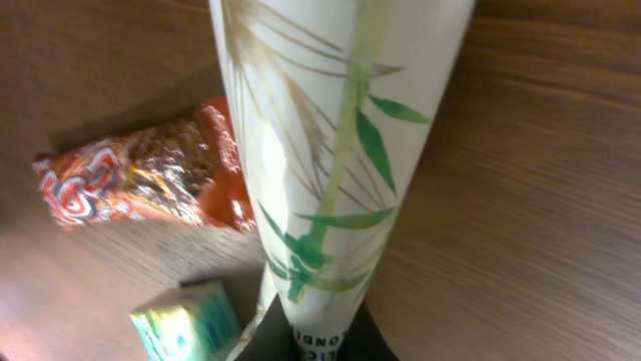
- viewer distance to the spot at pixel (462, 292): 10 centimeters
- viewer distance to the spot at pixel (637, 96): 7 centimeters
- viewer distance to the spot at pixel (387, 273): 11 centimeters
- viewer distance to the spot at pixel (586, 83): 7 centimeters
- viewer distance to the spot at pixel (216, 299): 16 centimeters
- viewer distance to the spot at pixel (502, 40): 8 centimeters
